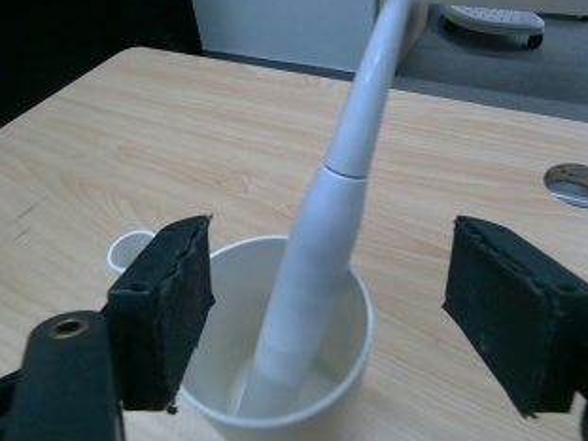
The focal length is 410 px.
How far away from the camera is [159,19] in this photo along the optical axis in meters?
1.419

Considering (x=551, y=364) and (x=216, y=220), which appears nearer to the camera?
(x=551, y=364)

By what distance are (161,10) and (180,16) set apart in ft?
0.290

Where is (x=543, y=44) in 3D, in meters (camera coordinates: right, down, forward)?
(0.974, -0.687, 1.586)

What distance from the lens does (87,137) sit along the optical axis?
0.418 metres

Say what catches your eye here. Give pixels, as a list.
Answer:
- mug (339,370)

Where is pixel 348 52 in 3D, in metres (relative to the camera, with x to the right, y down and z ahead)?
(0.183, -0.564, 1.370)

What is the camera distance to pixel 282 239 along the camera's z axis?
0.171 metres

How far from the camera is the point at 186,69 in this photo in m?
0.501

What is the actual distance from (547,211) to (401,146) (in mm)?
123

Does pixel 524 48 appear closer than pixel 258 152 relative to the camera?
No

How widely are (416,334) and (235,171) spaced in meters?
0.201

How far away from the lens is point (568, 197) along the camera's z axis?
11.99 inches

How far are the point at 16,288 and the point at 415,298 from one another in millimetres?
277

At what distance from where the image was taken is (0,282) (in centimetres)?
29.9

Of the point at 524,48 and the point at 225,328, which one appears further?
the point at 524,48

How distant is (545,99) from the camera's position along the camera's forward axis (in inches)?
52.88

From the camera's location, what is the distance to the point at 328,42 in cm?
138.0
